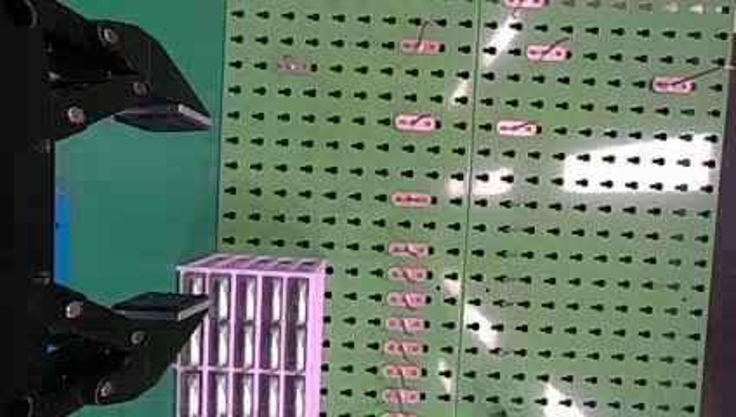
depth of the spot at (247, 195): 74 cm
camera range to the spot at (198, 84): 74 cm
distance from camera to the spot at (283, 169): 77 cm
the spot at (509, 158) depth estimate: 74 cm
